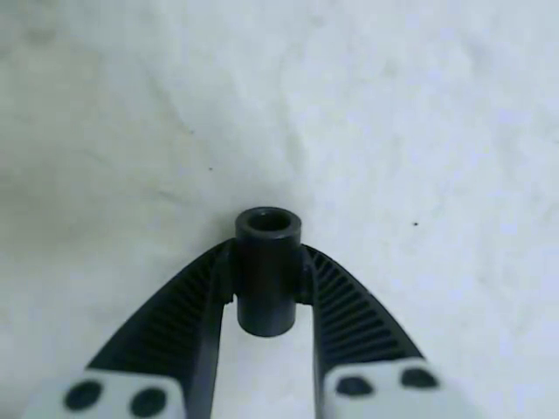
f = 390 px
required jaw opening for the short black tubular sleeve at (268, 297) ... 2.2 cm.
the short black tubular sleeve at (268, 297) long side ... 4.1 cm.
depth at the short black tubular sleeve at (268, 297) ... 11.9 cm.
